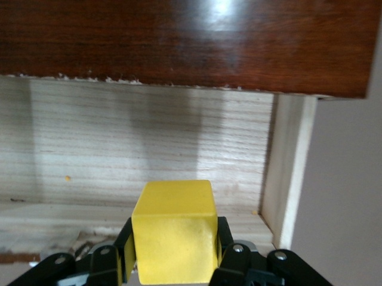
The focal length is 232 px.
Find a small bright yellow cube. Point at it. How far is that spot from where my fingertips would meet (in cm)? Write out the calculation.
Where the fingertips would meet: pixel (177, 227), depth ≈ 16.4 cm
Small bright yellow cube: pixel (175, 233), depth ≈ 13.4 cm
Forward = object depth - fingertip depth = 13.4 - 16.4 = -3.0 cm
Right of the fingertips ≈ 0.1 cm
Down from the fingertips ≈ -0.8 cm
Total distance = √(forward² + right² + down²) = √((-3.0)² + 0.1² + (-0.8)²) = 3.1 cm
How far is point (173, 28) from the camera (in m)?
0.13
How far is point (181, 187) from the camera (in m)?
0.17
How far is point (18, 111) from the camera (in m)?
0.22
